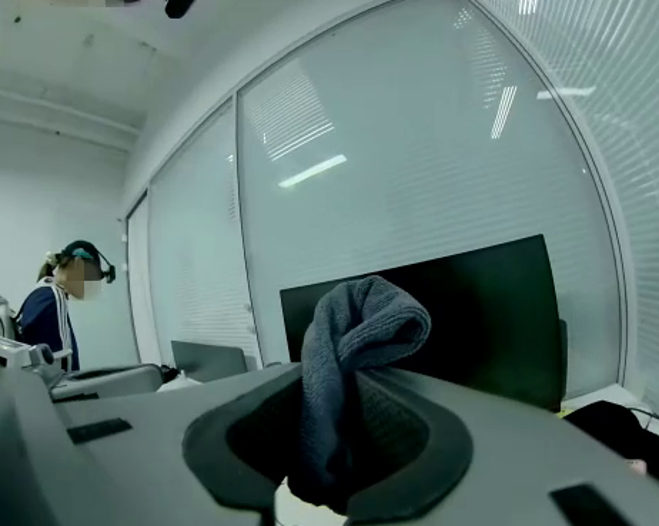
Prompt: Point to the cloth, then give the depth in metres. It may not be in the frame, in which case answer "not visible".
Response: (351, 349), 0.092 meters

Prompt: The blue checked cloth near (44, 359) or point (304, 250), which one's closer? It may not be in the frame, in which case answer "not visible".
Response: not visible

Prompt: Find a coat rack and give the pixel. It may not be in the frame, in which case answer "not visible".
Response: not visible

